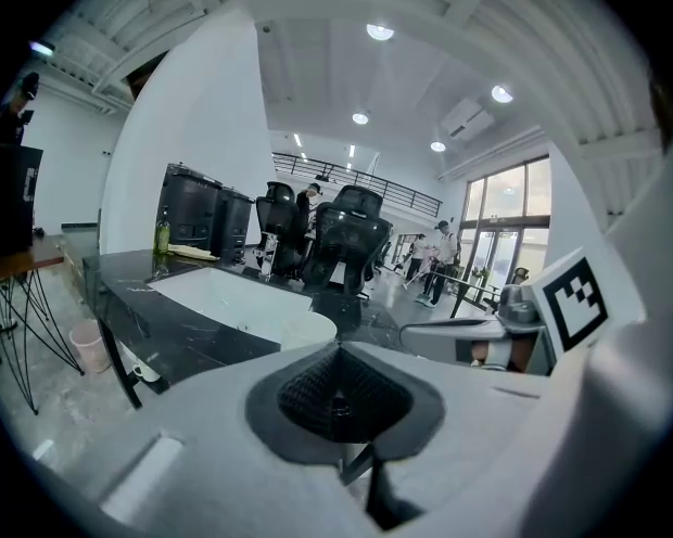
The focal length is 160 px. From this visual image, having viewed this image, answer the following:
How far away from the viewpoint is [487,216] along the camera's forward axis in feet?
12.875

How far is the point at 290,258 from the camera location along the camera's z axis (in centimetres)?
150.8

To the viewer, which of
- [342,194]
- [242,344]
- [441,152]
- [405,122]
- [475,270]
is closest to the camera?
[242,344]

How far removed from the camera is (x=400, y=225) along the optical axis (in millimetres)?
5385

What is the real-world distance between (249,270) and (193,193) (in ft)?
3.446

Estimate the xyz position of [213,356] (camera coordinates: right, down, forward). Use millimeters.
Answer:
(-187, 133, 199)

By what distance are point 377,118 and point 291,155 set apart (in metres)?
3.042

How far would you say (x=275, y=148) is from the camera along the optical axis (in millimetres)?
4693

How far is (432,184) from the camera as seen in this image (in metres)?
5.074

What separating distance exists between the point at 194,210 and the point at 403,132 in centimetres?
596.8

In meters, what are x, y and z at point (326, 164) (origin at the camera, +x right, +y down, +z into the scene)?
(-0.356, -3.500, 4.898)

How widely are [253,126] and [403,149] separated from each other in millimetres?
4654

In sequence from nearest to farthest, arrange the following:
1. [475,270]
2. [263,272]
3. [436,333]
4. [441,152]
[436,333] → [263,272] → [475,270] → [441,152]

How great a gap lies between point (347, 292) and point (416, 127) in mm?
5900

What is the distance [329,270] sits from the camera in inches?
45.81

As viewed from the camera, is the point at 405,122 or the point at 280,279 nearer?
the point at 280,279

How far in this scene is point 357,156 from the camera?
190.01 inches

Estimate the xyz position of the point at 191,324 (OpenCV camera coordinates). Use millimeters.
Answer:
(-266, 104, 237)

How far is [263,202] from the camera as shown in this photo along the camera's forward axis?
135.1 centimetres

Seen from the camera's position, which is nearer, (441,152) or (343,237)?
(343,237)

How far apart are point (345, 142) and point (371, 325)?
593.5 centimetres

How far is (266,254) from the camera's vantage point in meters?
0.606

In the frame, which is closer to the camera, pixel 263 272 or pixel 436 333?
pixel 436 333
